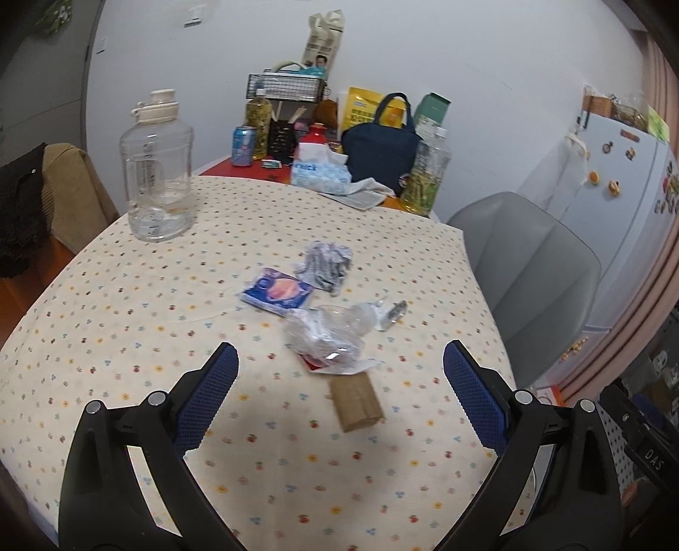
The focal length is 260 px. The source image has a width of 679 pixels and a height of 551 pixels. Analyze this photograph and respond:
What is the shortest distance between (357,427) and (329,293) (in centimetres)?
17.7

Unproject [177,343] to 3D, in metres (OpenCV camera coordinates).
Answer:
(-0.163, 0.073, 0.221)

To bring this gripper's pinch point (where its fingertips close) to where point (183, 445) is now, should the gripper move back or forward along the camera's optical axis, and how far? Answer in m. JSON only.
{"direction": "back", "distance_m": 0.076}

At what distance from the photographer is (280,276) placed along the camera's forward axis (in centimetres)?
31.0

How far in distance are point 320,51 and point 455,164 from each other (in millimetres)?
693

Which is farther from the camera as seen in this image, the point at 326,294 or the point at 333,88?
the point at 333,88

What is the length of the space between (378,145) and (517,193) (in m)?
0.808

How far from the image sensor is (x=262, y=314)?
0.281 meters

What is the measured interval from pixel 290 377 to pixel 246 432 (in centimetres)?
7.0

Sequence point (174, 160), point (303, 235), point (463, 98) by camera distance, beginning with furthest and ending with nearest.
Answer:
point (463, 98) → point (303, 235) → point (174, 160)

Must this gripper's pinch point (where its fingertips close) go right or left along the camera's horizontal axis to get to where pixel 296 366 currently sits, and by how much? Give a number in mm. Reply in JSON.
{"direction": "left", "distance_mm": 41}

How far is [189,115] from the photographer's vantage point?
2.784 ft

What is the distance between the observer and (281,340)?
25.9 cm

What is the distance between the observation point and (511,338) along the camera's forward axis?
1.821ft

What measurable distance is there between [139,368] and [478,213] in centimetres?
77.7

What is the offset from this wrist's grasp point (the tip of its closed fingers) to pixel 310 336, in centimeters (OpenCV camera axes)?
(-2.4, 2.1, 8.8)

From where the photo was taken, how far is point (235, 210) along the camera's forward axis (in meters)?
0.452

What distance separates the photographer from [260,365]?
230 millimetres

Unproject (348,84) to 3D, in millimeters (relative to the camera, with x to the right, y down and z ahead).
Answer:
(34, -703, 798)

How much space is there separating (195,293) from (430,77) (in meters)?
1.034

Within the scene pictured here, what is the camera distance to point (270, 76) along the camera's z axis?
26.48 inches

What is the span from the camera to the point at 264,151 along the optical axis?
761 mm

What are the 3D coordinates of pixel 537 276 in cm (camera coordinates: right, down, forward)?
(50.6, 1.4, 52.4)

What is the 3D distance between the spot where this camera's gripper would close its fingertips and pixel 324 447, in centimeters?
12.2

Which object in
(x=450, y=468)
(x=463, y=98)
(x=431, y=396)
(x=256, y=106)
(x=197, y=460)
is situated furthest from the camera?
(x=463, y=98)

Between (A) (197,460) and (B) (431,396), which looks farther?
(B) (431,396)

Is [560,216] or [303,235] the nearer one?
[303,235]
